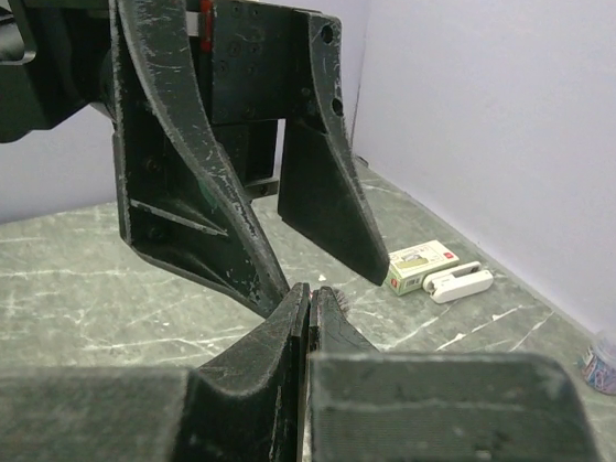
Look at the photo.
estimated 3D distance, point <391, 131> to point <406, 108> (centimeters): 6.4
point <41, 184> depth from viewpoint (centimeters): 71.2
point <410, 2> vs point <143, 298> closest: point <143, 298>
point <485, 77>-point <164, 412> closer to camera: point <164, 412>
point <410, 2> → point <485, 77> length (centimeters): 20.5
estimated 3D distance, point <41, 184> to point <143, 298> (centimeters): 29.7
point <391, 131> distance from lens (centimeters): 87.2
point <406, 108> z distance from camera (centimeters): 82.0
